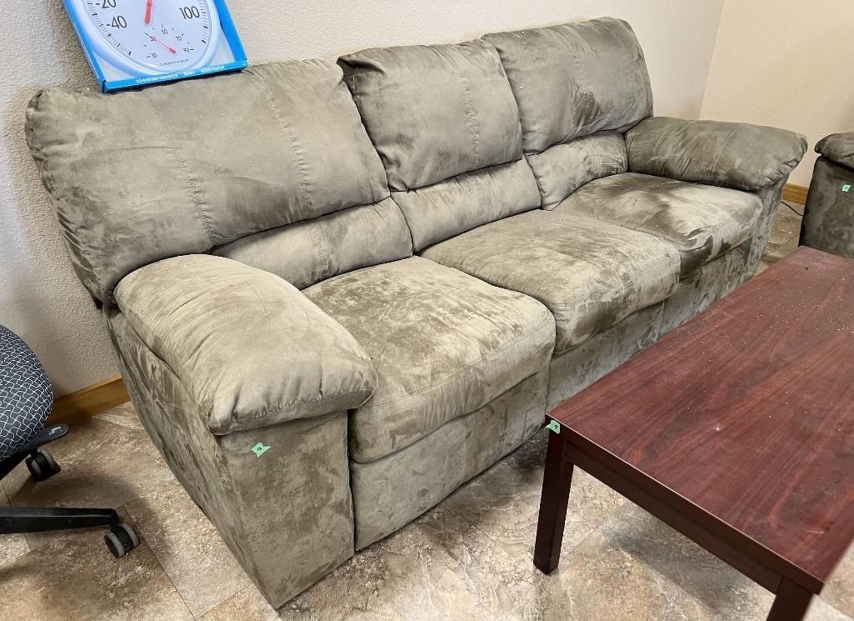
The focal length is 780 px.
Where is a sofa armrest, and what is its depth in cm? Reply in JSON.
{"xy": [243, 342], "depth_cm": 142.1}
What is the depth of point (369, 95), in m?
2.115
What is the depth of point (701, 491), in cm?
137.4
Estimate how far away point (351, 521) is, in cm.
166.5
